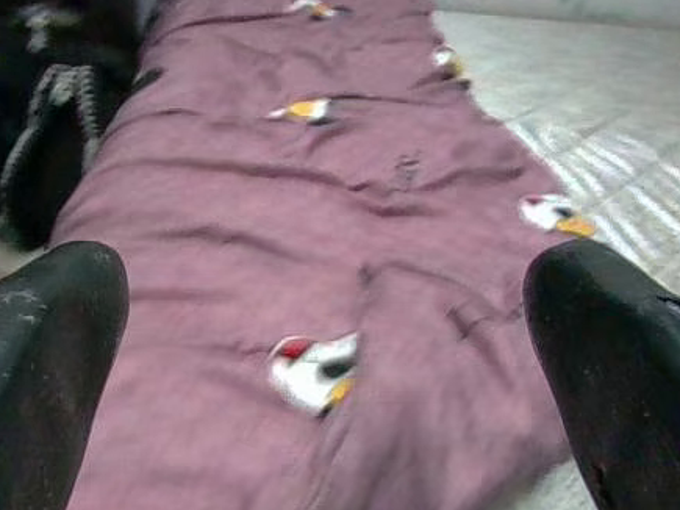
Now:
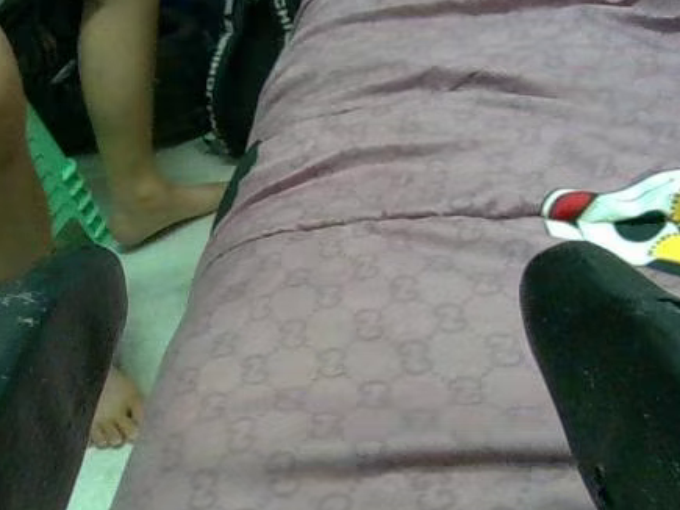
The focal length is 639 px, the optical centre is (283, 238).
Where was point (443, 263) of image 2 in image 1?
[199, 392]
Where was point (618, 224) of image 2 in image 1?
[323, 364]
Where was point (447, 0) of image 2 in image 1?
[229, 160]
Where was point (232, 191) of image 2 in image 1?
hidden
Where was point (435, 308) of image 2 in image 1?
[189, 428]
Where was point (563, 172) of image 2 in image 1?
[293, 324]
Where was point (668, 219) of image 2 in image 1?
[353, 364]
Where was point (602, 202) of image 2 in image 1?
[317, 347]
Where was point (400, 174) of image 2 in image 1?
[176, 313]
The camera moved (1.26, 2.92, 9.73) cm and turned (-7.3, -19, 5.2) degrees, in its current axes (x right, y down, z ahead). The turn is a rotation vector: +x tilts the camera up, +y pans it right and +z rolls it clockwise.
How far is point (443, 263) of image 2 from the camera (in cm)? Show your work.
In image 1: (199, 392)
Lens distortion: small
Corrected for the turn = (199, 392) rotated by (7.3, 19, -5.2) degrees = (423, 306)
Disparity in y = 306 − 263 = 43 px
Pixels from centre = 306 − 238 = 68 px
Depth = (focal length × move down − pixels from centre × move ahead) ÷ disparity = (639 × 2.92 − 68 × 9.73) ÷ 43 = (1865.88 − 661.64) ÷ 43 = 1204.24 ÷ 43 = 28.0 cm
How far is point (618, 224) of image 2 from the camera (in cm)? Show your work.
In image 1: (323, 364)
Lens distortion: small
Corrected for the turn = (323, 364) rotated by (7.3, 19, -5.2) degrees = (555, 273)
Disparity in x = 555 − 618 = -63 px
Pixels from centre = 555 − 283 = 272 px
Depth = (focal length × move right − pixels from centre × move ahead) ÷ disparity = (639 × 1.26 − 272 × 9.73) ÷ (-63) = (805.14 − 2646.56) ÷ (-63) = -1841.42 ÷ (-63) = 29.2 cm
